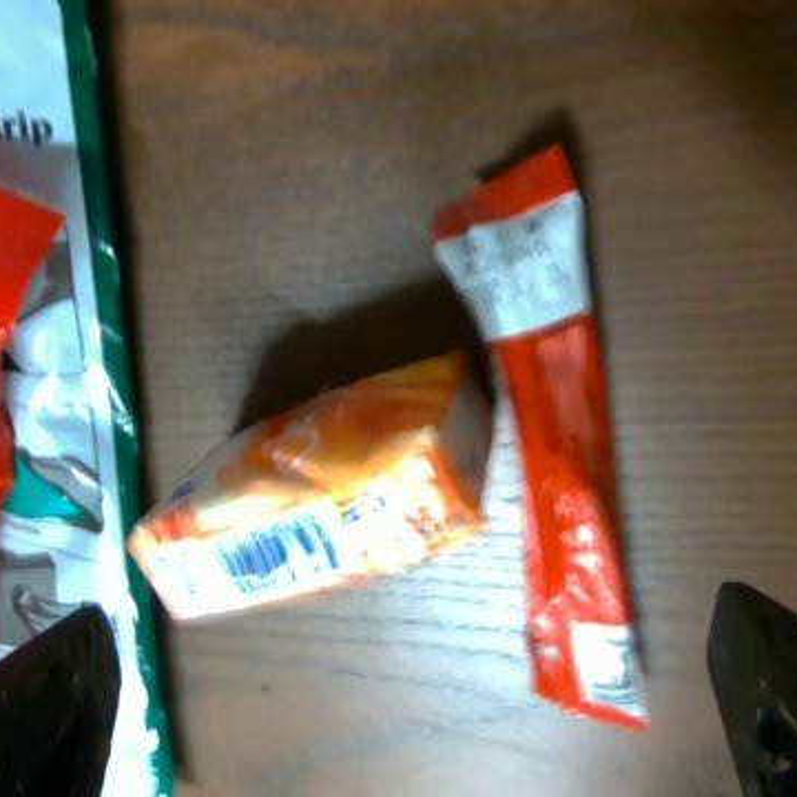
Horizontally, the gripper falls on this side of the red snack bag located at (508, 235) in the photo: left
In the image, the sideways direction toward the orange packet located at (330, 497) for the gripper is left.
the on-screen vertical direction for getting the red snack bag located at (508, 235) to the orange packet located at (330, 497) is down
